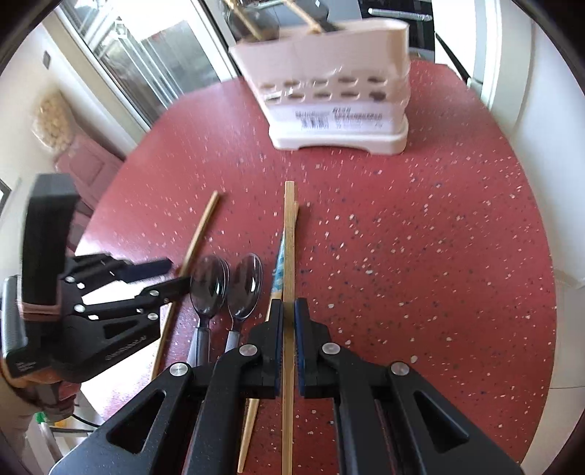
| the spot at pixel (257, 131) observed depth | 11 in |
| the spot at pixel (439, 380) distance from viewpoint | 4 in |
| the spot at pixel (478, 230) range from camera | 6 in |
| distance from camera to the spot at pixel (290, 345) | 5 in |
